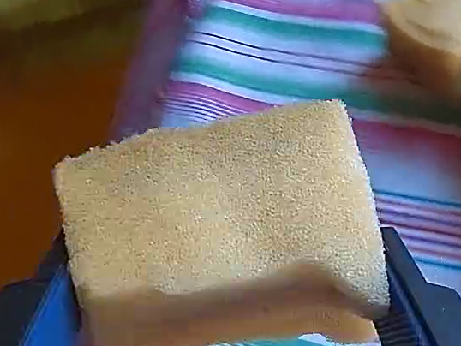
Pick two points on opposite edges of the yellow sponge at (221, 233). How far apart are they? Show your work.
Actual size ≈ 5.0 cm
Edge pixels: (202, 126), (241, 342)
Size in pixels = √((241 - 202)² + (342 - 126)²) = 219 px
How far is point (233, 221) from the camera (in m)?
0.107
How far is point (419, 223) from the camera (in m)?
0.223
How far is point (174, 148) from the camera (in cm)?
12.1
